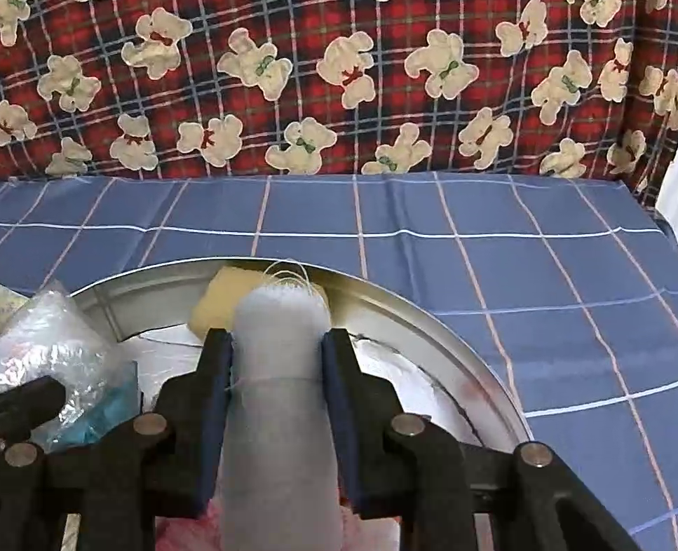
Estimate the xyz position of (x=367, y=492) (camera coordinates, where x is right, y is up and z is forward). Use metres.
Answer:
(0.006, -0.039, 0.070)

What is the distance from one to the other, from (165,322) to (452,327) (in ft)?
0.639

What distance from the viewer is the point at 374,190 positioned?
1.421 ft

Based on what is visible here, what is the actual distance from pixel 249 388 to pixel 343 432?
0.032 meters

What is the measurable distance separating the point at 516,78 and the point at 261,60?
265mm

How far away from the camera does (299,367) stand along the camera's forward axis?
0.369 feet

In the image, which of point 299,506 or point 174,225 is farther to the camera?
point 174,225

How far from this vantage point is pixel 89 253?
0.340 meters

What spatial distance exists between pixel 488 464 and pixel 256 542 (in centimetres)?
6.1

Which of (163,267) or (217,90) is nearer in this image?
(163,267)

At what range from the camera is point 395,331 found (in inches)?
9.36

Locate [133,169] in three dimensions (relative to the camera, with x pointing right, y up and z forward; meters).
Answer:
(-0.236, 0.120, 0.446)

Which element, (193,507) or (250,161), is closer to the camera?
(193,507)

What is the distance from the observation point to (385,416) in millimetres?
90

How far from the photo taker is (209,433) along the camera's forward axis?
8.1 centimetres

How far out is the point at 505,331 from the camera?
29.6 cm

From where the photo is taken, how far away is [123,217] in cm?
38.2
